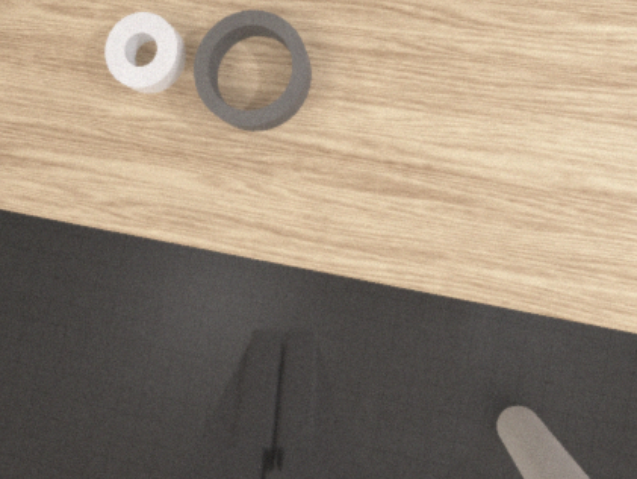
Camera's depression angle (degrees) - 82°
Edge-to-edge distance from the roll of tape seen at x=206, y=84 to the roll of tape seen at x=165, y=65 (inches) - 0.8 inches
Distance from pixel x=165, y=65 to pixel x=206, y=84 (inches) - 1.8 inches
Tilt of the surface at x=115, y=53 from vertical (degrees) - 90°
